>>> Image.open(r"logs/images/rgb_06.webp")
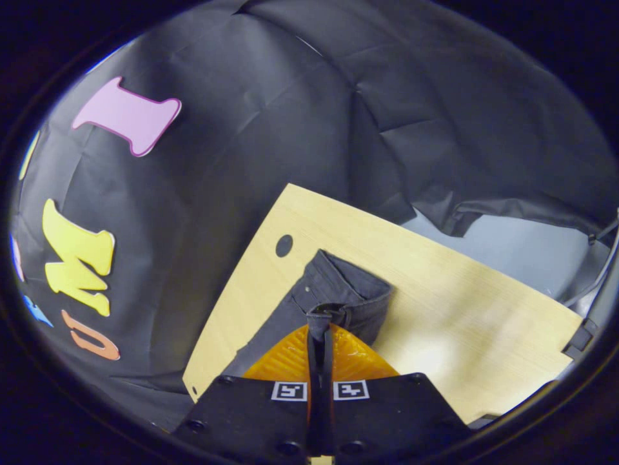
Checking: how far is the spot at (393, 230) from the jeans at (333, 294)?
14.2 cm
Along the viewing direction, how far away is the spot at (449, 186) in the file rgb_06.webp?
75.8 cm
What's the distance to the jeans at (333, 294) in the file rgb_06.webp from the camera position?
29.8 cm
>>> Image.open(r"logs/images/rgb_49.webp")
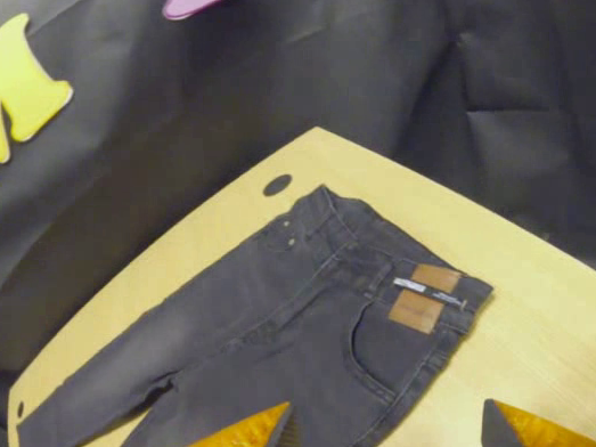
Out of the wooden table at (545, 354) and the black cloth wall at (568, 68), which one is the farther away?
the black cloth wall
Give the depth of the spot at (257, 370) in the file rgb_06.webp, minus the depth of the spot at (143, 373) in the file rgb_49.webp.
-28.7 cm
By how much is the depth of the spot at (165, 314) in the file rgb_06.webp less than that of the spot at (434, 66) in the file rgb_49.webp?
19.3 cm
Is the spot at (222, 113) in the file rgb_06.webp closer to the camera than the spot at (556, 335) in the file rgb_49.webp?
no
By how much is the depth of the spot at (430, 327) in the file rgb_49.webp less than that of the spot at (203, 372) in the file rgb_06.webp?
28.3 cm
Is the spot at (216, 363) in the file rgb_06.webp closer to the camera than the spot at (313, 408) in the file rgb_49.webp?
no
